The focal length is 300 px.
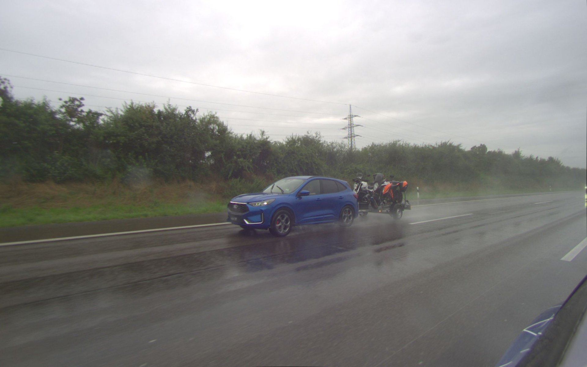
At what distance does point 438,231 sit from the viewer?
870 cm

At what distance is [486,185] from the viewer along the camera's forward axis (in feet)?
153

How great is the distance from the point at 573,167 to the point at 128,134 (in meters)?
18.3

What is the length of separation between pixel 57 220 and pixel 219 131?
12.0 m

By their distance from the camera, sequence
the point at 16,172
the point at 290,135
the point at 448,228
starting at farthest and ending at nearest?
the point at 290,135 → the point at 16,172 → the point at 448,228

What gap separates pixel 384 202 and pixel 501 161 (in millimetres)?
57952

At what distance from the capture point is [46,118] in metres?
14.5

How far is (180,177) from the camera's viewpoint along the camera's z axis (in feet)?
59.9

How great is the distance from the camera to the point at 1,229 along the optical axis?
904 centimetres

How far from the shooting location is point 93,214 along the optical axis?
11644 millimetres

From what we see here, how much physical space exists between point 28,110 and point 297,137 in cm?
1877

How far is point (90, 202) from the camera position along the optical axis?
45.6 ft

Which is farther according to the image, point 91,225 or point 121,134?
point 121,134

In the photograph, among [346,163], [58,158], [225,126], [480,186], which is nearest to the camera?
[58,158]

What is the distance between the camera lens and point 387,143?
35.8m

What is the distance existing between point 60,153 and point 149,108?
502cm

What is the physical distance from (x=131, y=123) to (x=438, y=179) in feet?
117

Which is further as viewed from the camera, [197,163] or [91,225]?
[197,163]

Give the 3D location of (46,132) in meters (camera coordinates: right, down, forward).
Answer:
(-11.79, -2.23, 14.73)

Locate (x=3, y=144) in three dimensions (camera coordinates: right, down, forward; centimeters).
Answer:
(-1318, -158, 1397)

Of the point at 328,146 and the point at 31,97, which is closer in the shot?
the point at 31,97

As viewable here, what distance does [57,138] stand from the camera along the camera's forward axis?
49.9ft

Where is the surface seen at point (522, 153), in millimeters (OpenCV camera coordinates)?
(52823, -5922, 68978)
